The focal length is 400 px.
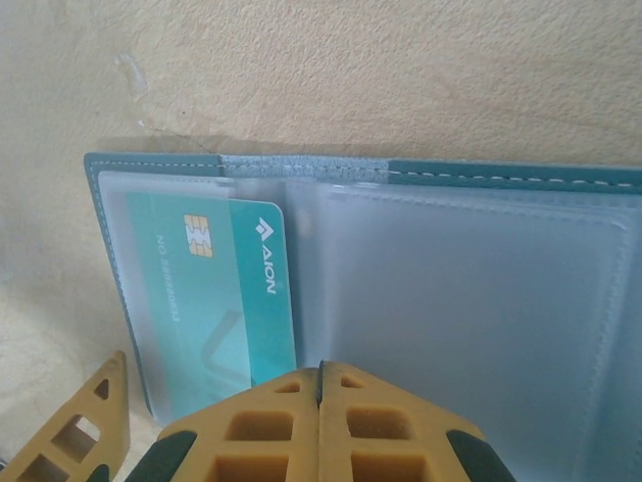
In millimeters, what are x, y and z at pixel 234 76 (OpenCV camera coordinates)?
(-21, -40, 96)

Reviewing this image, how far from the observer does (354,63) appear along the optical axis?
8.1cm

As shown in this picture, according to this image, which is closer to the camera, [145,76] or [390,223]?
[390,223]

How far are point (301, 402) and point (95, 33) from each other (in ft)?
0.386

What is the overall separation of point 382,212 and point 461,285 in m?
0.020

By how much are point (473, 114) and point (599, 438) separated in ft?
0.208

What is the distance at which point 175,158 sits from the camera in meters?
0.106

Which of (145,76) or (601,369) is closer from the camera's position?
(601,369)

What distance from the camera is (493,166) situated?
71mm

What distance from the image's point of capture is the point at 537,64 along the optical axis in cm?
6.6

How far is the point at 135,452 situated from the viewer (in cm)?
18.7

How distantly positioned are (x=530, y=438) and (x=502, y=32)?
0.250 feet

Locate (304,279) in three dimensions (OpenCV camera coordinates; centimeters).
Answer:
(-0.4, 0.9, 9.1)

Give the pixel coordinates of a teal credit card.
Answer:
(214, 293)

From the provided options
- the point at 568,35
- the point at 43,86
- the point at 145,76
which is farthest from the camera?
the point at 43,86

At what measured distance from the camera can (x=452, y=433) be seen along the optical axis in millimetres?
63

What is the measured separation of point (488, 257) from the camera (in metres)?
0.072

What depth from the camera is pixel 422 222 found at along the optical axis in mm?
76
